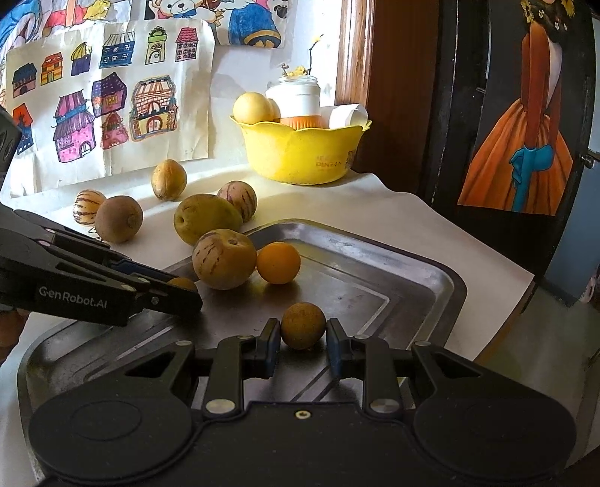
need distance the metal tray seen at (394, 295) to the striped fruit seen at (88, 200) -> 0.352 meters
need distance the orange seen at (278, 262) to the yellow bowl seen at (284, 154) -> 0.209 meters
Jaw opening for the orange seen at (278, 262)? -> 0.032 meters
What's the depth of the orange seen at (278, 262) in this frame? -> 0.202 meters
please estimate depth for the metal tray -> 0.200 meters
